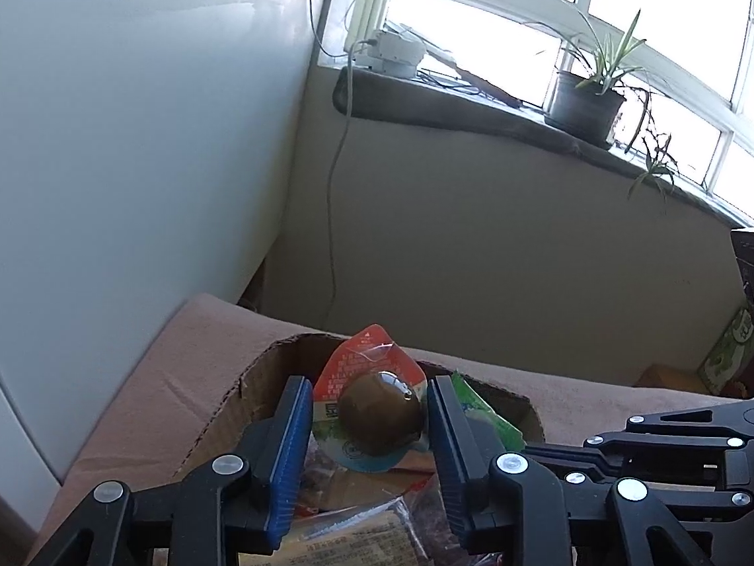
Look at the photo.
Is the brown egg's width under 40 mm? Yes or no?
yes
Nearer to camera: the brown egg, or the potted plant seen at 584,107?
It's the brown egg.
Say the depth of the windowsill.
It's roughly 614 mm from the lens.
